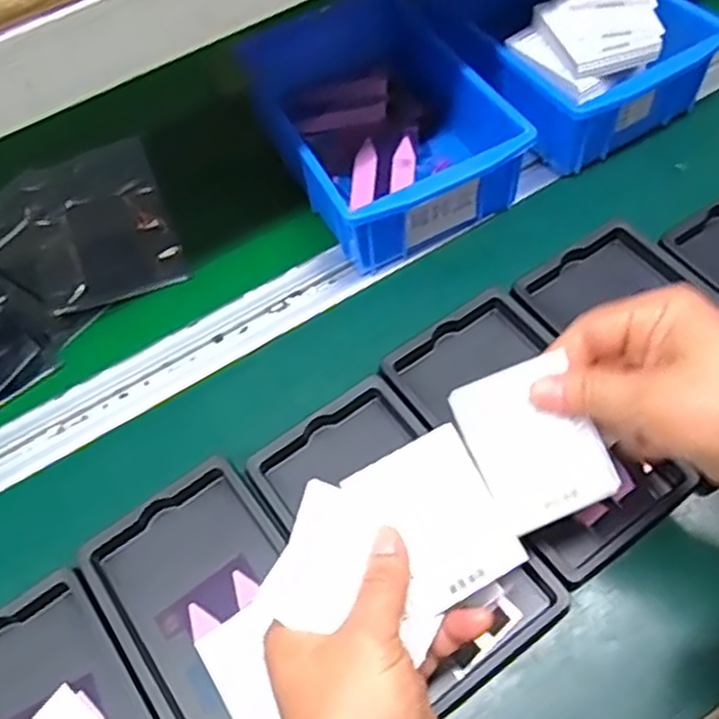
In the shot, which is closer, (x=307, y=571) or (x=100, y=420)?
(x=307, y=571)

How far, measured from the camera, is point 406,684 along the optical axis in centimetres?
26.0

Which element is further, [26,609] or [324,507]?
[26,609]

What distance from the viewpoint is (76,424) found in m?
0.44

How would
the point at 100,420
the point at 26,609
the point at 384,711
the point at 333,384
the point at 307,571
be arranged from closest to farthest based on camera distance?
the point at 384,711, the point at 307,571, the point at 26,609, the point at 100,420, the point at 333,384

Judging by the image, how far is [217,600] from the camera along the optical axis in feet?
1.21

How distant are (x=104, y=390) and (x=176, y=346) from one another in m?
0.05

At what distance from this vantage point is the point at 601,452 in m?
0.33

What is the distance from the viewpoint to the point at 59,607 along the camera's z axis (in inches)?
14.45

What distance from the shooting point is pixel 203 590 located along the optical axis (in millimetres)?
372

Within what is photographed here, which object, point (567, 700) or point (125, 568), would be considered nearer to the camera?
point (567, 700)

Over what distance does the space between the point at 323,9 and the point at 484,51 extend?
0.414 feet

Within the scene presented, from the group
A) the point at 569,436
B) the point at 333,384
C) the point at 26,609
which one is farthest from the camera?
the point at 333,384

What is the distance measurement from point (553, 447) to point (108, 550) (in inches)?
9.25

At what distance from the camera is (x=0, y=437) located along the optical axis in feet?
1.45

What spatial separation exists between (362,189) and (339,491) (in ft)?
0.82

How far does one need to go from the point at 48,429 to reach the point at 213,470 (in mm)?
121

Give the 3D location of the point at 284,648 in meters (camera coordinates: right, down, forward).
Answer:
(-0.029, 0.111, 0.278)

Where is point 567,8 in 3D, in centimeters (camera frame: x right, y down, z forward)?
(13.5, -22.9, 47.1)

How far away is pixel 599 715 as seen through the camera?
0.33m

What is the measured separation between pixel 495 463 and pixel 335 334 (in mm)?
400

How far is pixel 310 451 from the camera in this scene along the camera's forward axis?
412 millimetres

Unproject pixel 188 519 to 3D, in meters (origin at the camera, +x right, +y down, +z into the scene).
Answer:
(-0.095, 0.089, 0.402)
